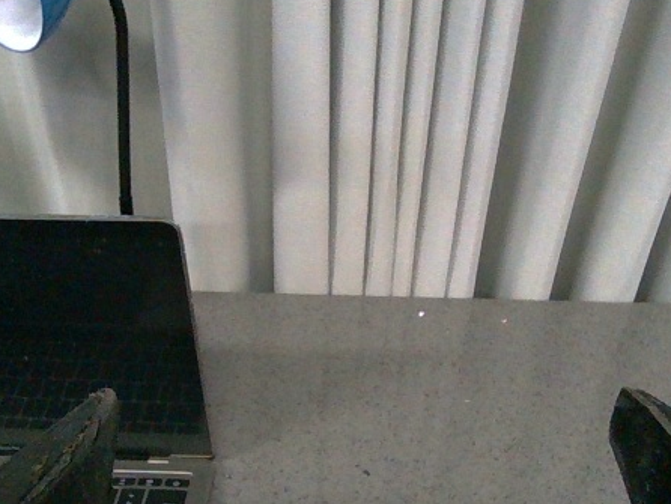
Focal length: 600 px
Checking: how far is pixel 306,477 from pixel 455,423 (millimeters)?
131 mm
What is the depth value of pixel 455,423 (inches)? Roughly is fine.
19 in
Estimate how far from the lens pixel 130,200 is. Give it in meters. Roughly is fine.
0.51 m
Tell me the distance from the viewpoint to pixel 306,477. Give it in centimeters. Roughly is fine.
43 cm
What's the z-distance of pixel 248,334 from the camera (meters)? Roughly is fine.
0.57 m
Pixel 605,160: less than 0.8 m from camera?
yes
